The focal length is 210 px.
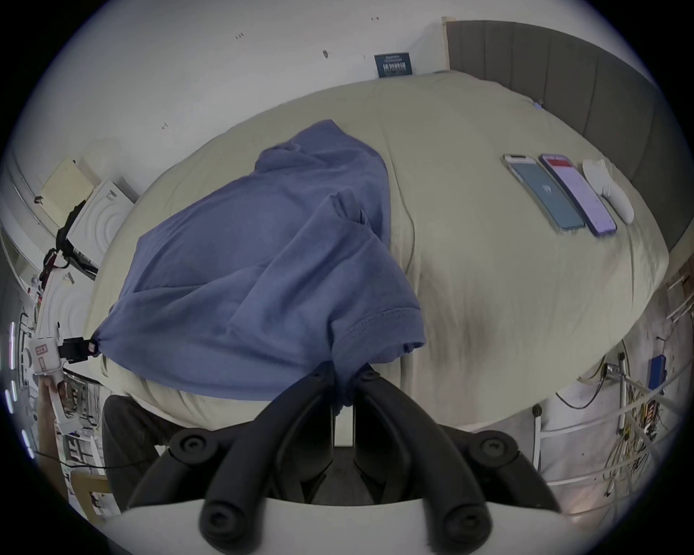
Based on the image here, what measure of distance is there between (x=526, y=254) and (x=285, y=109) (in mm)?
843

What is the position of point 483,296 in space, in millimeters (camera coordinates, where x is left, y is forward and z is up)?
(-111, 143, -15)

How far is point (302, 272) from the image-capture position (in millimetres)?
171

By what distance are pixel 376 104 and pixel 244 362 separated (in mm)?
548

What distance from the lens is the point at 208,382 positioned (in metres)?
0.160

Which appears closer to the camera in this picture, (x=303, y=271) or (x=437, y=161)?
(x=303, y=271)

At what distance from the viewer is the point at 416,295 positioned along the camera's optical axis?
0.158 metres

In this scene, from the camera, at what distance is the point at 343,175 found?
24.3 centimetres

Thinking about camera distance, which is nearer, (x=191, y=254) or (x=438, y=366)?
(x=438, y=366)

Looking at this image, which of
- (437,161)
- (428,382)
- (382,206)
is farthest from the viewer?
(437,161)

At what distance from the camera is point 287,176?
26.8cm

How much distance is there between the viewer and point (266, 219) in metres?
0.235

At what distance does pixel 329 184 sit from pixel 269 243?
10.4cm

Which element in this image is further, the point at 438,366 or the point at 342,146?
the point at 342,146

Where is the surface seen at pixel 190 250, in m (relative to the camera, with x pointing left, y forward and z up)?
(0.233, 0.246, 0.040)

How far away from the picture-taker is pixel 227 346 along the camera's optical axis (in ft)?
0.544

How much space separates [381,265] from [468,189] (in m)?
0.152

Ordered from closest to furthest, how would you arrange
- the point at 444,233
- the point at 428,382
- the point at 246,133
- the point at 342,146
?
the point at 428,382 → the point at 444,233 → the point at 342,146 → the point at 246,133

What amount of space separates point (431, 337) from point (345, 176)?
0.693 feet

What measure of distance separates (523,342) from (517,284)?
51mm

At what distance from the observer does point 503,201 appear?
18.0cm

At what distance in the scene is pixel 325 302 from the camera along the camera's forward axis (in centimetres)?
15.5

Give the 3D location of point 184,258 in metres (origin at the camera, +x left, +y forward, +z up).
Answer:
(0.238, 0.240, 0.028)
